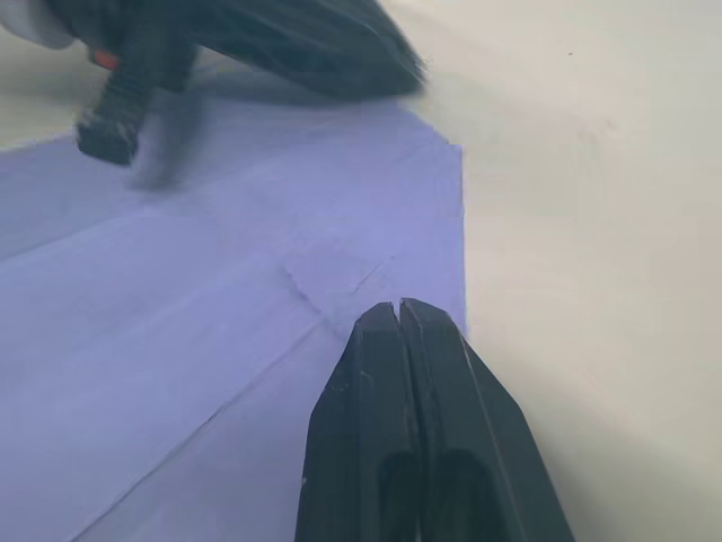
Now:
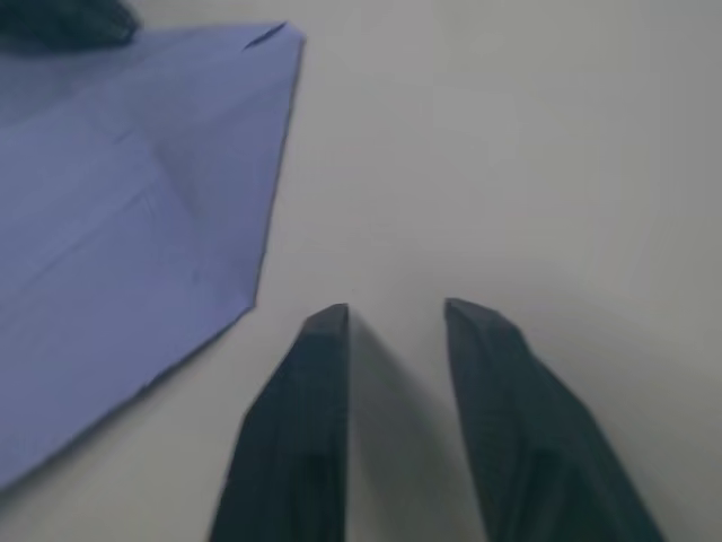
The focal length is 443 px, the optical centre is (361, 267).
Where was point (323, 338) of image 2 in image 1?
on the gripper
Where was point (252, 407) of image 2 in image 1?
on the gripper
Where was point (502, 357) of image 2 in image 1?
on the gripper
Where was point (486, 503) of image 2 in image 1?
on the gripper
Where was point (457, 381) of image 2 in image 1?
on the gripper
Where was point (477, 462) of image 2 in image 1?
on the gripper
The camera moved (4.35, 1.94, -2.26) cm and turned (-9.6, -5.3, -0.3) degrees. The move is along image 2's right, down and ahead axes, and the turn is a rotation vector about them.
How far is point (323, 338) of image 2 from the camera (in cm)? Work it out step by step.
Same point in image 1: it moves with the camera, so can't triangulate
Depth by eye ≈ 7.6 cm
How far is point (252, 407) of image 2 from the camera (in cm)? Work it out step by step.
Same point in image 1: it moves with the camera, so can't triangulate
Depth by eye ≈ 6.6 cm
